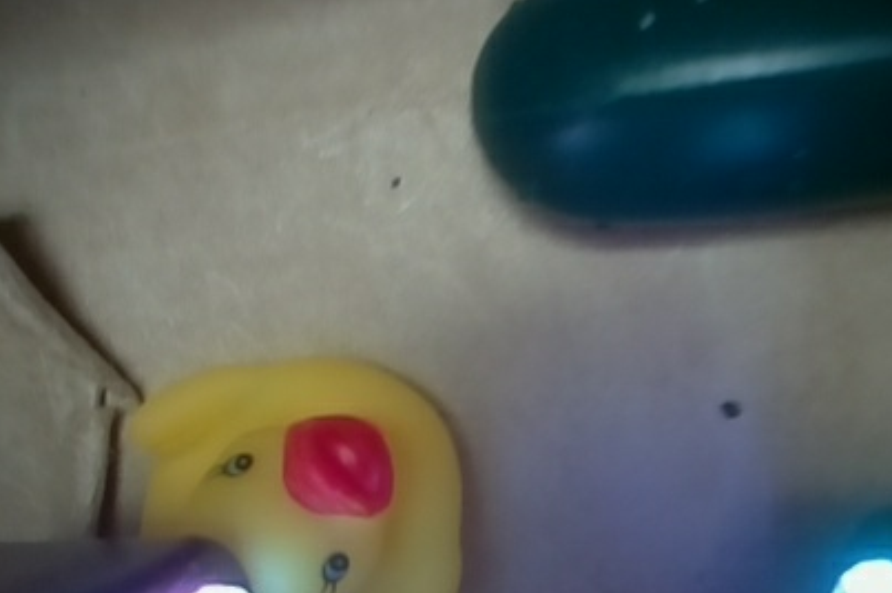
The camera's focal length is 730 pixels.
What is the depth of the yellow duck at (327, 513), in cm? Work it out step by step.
Real size ≈ 3.3 cm
Opposite edges: (144, 513), (459, 513)
Size in pixels = 459 - 144 = 315 px
Depth = focal length · real size / size in pixels = 730 · 3.3 / 315 = 7.6 cm
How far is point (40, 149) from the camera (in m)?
0.081
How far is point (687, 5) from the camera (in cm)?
6.2
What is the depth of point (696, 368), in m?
0.082
